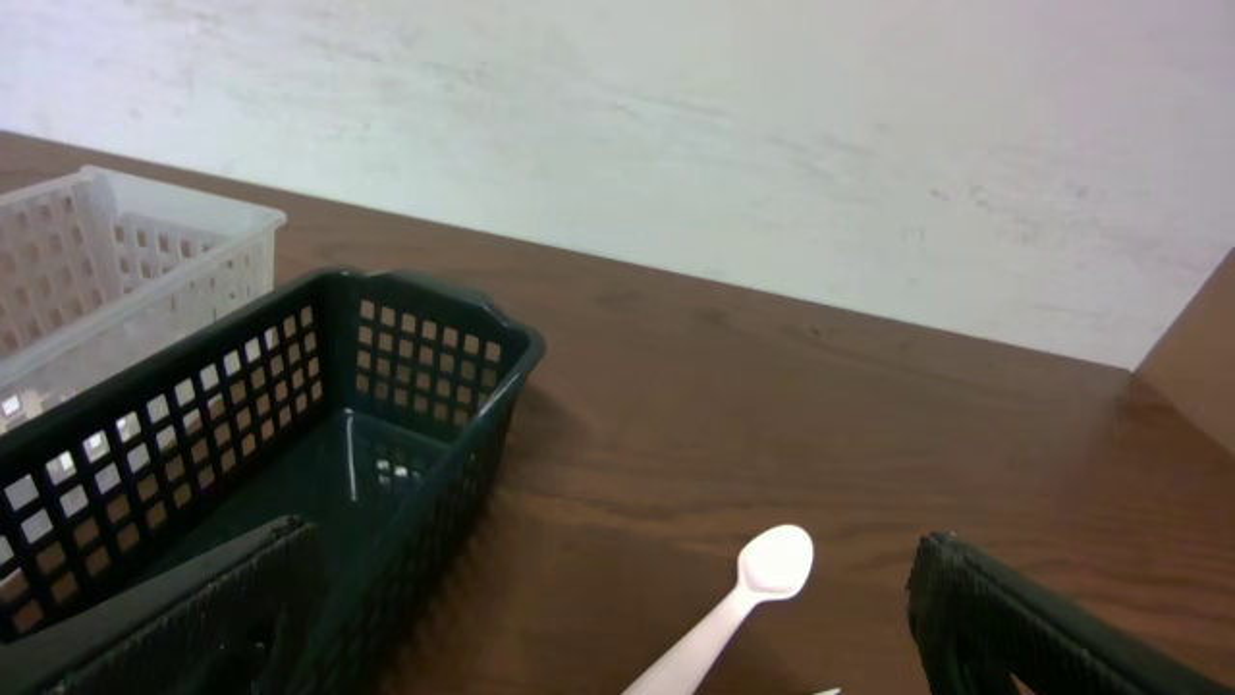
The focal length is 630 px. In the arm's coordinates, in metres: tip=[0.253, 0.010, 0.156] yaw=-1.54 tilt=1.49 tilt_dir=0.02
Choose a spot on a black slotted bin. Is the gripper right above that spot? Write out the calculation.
Black slotted bin: pixel (319, 414)
Spot straight below the gripper: below the image
Error right in the image ≈ -0.142 m
Error up in the image ≈ 0.211 m
Image right, in the arm's axes = (cos(yaw), sin(yaw)) = (cos(-1.54), sin(-1.54)) = (0.031, -1.000)
Image up, in the arm's axes = (-sin(yaw), cos(yaw)) = (1.000, 0.031)
Move = error right · image right + error up · image up = -0.142 · (0.031, -1.000) + 0.211 · (1.000, 0.031) = (0.207, 0.149) m
New position = tip + move = (0.253, 0.010) + (0.207, 0.149) = (0.460, 0.159) m
Distance to move = √(0.207² + 0.149²) = 0.255 m
Lined up (within 0.02 m)? 0.255 ≥ 0.02, so no
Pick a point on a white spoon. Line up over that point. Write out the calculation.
White spoon: pixel (778, 556)
Spot straight below the gripper: below the image
Error right in the image ≈ 0.109 m
Error up in the image ≈ 0.162 m
Image right, in the arm's axes = (cos(yaw), sin(yaw)) = (cos(-1.54), sin(-1.54)) = (0.031, -1.000)
Image up, in the arm's axes = (-sin(yaw), cos(yaw)) = (1.000, 0.031)
Move = error right · image right + error up · image up = 0.109 · (0.031, -1.000) + 0.162 · (1.000, 0.031) = (0.165, -0.104) m
New position = tip + move = (0.253, 0.010) + (0.165, -0.104) = (0.418, -0.094) m
Distance to move = √(0.165² + (-0.104)²) = 0.195 m
Lined up before the move (within 0.02 m)? 0.195 ≥ 0.02, so no
